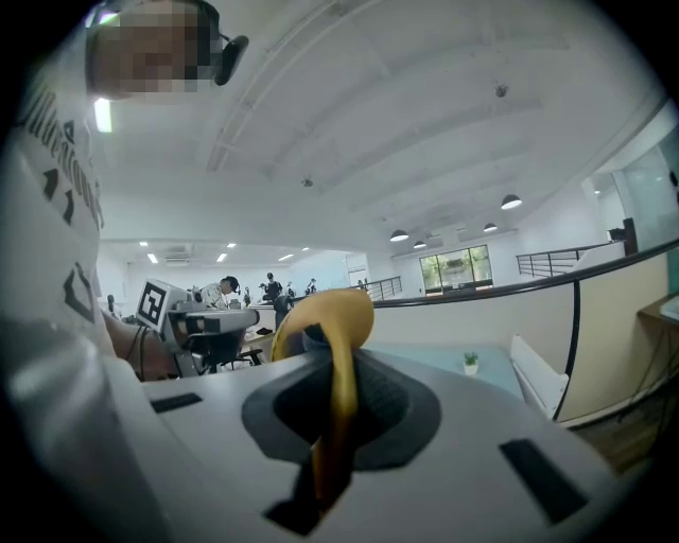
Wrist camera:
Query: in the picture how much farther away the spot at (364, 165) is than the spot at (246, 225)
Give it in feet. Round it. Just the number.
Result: 2
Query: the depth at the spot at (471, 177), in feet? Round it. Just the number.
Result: 12
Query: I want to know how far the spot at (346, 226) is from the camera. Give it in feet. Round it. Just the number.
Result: 17
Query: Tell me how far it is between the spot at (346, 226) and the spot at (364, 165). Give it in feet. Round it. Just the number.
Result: 7
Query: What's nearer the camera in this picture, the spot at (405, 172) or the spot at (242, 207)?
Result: spot at (242, 207)
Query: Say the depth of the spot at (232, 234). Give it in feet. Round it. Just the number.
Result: 8
